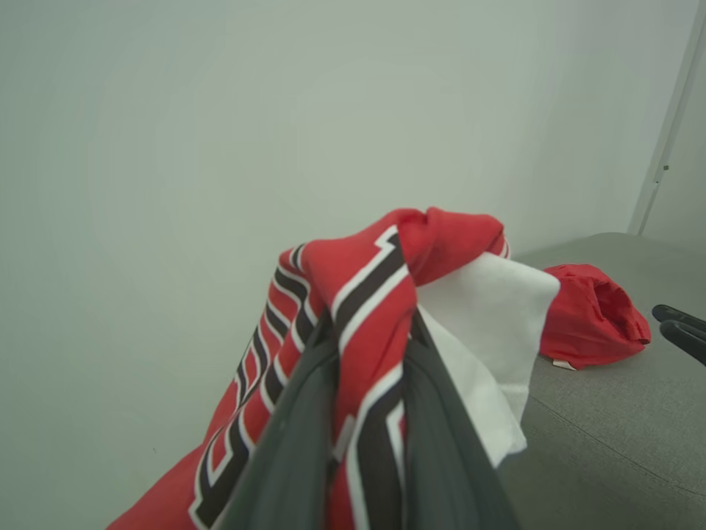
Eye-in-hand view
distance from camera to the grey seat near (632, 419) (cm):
40
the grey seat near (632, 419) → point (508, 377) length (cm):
39
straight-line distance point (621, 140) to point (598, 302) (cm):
90
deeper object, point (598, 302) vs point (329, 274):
point (598, 302)
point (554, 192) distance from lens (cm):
96
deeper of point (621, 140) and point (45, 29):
point (621, 140)
